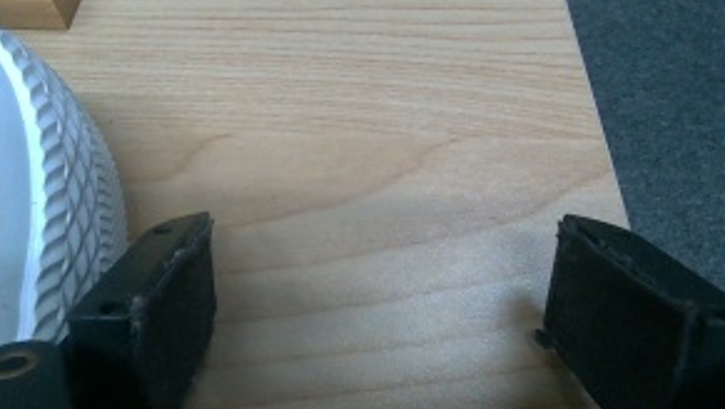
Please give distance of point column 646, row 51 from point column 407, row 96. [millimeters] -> 1082
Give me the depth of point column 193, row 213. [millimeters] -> 119
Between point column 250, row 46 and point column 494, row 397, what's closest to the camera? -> point column 494, row 397
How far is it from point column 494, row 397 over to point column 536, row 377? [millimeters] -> 9
